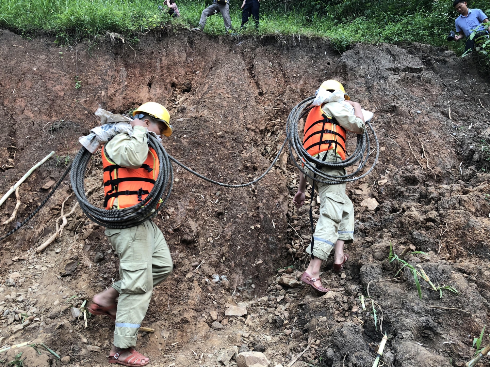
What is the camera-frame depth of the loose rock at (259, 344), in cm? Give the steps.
Edges: (254, 337), (263, 352)
Real size across the line of sight ≈ 14.5 cm
Size in pixels = sqrt((263 - 254)^2 + (352 - 337)^2) = 17 px
Focal length ≈ 330 px
Depth = focal length * real size / size in pixels = 330 * 14.5 / 17 = 281.5 cm
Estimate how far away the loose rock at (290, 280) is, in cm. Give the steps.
Edges: (277, 278), (300, 285)
Real size across the line of sight ≈ 24.8 cm
Size in pixels = sqrt((300 - 277)^2 + (285 - 278)^2) = 24 px
Depth = focal length * real size / size in pixels = 330 * 24.8 / 24 = 341.0 cm
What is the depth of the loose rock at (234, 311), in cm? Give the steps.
Edges: (224, 312), (247, 312)
Real size across the line of sight ≈ 21.9 cm
Size in pixels = 247 - 224 = 23 px
Depth = focal length * real size / size in pixels = 330 * 21.9 / 23 = 314.2 cm
